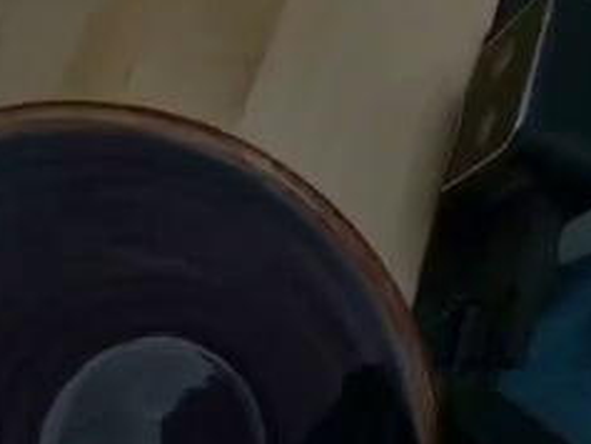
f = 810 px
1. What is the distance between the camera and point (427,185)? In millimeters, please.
222 mm
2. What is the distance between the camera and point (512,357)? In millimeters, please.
183 mm
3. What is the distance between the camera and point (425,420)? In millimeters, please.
92 mm
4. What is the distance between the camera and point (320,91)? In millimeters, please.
225 mm
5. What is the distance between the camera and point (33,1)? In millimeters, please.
220 mm
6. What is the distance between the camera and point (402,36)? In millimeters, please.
233 mm
